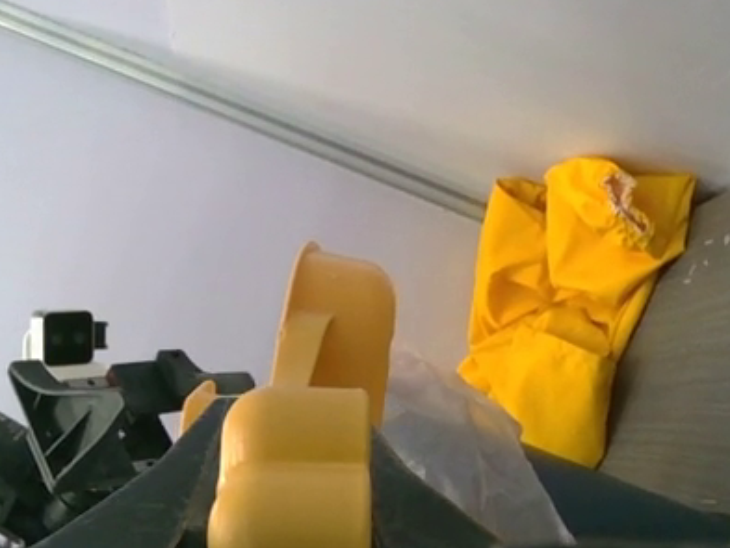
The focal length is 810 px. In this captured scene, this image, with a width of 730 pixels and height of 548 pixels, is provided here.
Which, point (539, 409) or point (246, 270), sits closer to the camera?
point (539, 409)

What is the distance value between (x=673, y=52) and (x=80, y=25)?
2.383ft

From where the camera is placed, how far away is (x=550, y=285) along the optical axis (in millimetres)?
959

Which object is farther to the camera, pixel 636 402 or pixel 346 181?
pixel 346 181

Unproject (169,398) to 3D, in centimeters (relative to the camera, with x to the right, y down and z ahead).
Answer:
(-14.7, 9.3, 58.9)

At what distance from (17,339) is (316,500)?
1.01 metres

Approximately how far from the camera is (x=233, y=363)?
3.353ft

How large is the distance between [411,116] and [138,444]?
1.707 ft

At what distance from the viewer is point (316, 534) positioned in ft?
0.26

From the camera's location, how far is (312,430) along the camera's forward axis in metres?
0.09

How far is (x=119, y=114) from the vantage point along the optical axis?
41.52 inches

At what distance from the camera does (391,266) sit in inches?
42.09

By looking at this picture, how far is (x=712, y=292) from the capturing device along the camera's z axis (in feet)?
2.32

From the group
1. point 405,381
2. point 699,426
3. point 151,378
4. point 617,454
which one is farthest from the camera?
point 617,454

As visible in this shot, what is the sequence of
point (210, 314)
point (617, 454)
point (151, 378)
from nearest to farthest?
1. point (151, 378)
2. point (617, 454)
3. point (210, 314)

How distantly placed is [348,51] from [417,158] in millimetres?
230

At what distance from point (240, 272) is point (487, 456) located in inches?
25.46

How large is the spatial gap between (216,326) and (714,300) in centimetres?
58.7

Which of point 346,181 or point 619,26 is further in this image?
point 346,181

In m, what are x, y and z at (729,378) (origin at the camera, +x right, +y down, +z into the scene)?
(0.273, 0.079, 0.622)

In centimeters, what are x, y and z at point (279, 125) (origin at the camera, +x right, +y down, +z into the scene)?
(-11.4, -19.4, 106.0)

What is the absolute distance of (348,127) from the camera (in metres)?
1.01

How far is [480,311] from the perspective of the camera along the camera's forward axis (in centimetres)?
102.4
